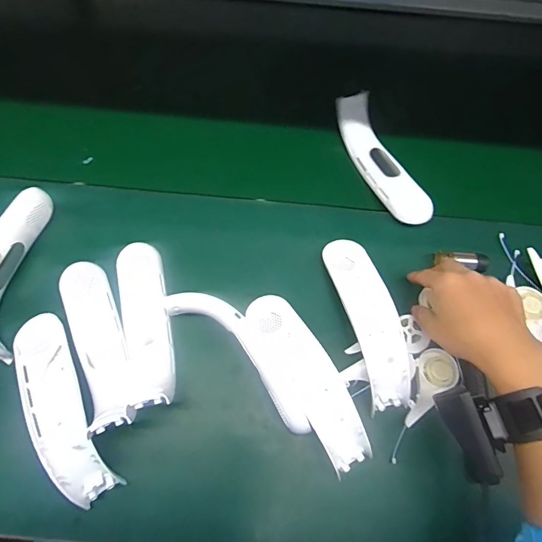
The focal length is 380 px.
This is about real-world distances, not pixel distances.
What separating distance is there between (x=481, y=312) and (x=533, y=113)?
117.8 cm

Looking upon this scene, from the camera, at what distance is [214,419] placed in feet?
1.352

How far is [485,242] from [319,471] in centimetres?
33.4

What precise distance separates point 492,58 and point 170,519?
146.1 centimetres

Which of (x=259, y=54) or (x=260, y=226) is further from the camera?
(x=259, y=54)

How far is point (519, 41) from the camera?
1150mm

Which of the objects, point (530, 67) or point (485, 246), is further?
point (530, 67)

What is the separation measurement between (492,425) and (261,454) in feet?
0.737

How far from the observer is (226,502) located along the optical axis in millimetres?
400

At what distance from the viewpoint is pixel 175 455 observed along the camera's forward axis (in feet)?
1.334

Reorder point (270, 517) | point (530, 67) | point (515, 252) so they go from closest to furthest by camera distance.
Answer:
point (270, 517) → point (515, 252) → point (530, 67)

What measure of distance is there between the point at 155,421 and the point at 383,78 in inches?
46.58

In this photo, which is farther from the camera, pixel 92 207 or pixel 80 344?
pixel 92 207

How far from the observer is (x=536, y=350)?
1.007ft

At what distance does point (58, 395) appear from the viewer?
0.387 metres

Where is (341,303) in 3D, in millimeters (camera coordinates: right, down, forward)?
(82, 38, 451)

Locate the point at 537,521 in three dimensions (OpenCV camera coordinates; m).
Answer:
(0.188, 0.177, 0.271)

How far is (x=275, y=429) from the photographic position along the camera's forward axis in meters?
0.406

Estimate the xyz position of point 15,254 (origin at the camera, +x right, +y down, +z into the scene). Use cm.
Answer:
(-29.2, -1.9, 43.9)

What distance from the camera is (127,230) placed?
483 mm

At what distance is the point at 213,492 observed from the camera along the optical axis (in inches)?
15.88

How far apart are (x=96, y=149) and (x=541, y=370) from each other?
615mm

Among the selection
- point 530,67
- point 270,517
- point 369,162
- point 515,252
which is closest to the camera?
point 270,517
